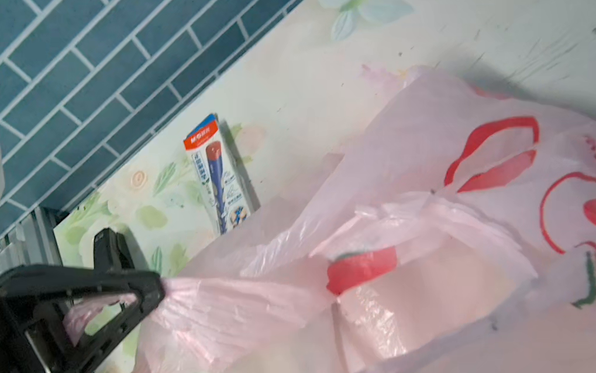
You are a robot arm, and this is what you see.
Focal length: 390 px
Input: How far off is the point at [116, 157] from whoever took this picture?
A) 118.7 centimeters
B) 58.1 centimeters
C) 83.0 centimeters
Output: B)
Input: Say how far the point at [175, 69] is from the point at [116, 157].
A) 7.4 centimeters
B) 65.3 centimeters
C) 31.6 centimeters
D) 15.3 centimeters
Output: D)
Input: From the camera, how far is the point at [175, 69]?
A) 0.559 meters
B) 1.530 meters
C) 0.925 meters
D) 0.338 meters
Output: A)
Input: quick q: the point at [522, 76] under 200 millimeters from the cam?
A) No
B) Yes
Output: A)
